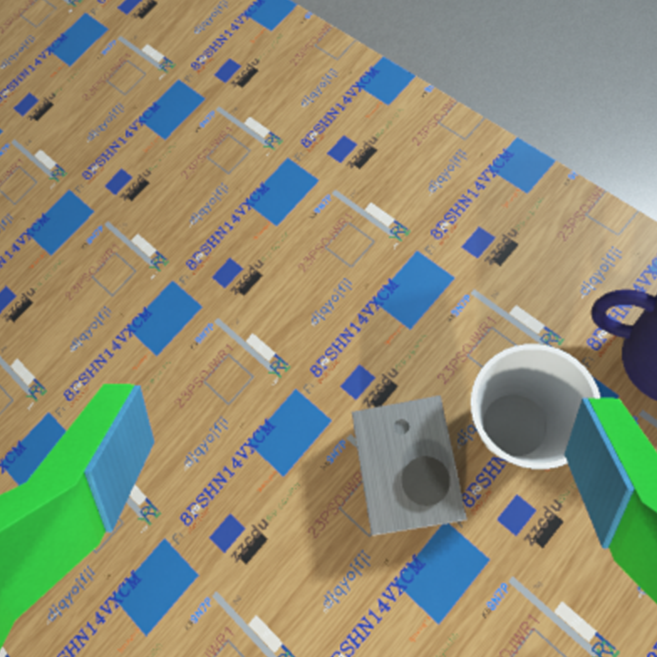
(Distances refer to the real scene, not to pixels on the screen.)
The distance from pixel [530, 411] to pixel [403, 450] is 11.0 cm.
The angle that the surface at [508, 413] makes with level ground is 0 degrees.
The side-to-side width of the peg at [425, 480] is 3.1 cm.
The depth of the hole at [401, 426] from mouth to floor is 0.4 cm.
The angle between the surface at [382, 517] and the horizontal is 0 degrees.
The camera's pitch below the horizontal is 69 degrees.
